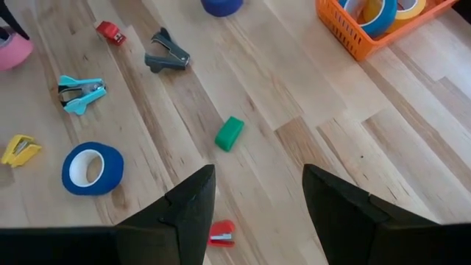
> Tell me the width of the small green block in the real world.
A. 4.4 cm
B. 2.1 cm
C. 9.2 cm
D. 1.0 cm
B
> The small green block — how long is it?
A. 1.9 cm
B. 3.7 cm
B
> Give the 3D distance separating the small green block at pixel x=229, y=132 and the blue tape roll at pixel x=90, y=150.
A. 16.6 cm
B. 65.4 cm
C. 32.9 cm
A
